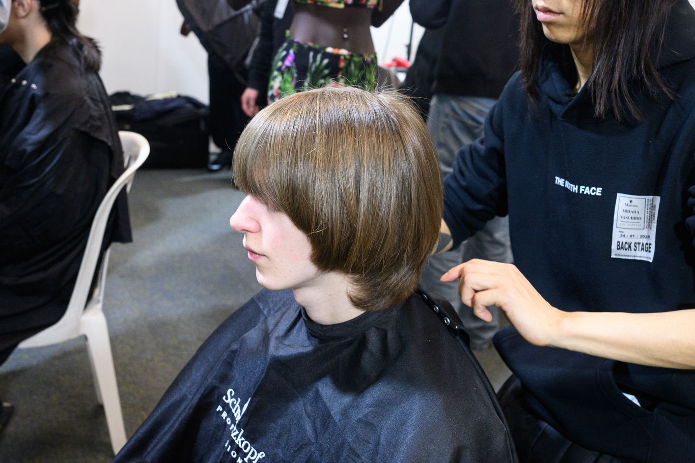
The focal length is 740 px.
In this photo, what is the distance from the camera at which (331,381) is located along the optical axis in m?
1.05

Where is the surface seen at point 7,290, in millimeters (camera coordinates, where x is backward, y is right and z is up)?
(-1783, -765, -134)

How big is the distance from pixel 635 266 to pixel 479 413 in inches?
11.1

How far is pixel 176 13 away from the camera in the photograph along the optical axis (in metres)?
4.88

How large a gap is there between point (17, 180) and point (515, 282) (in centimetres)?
134

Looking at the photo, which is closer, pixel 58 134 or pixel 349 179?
pixel 349 179

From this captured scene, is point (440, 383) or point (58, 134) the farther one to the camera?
point (58, 134)

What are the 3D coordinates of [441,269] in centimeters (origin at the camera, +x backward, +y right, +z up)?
(-266, 34, -14)

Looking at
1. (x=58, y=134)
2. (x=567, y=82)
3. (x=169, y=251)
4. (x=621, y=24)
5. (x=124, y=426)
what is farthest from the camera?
(x=169, y=251)

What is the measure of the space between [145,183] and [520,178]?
355cm

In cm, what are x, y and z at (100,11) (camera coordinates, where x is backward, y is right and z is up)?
(-466, -148, 133)

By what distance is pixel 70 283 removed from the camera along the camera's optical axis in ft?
6.17

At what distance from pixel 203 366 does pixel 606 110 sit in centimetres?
73

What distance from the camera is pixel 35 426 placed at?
7.16ft

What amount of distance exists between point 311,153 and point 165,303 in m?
2.17

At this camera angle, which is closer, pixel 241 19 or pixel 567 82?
pixel 567 82

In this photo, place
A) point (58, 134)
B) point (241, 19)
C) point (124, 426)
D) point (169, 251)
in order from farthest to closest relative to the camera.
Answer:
point (241, 19) > point (169, 251) > point (124, 426) > point (58, 134)

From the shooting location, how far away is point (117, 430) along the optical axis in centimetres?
202

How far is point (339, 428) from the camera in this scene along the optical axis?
102 cm

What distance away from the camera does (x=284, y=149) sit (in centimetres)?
92

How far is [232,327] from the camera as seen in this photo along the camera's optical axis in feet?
4.02

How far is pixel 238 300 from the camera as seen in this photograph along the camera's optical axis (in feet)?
9.87

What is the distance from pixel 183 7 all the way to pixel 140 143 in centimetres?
233
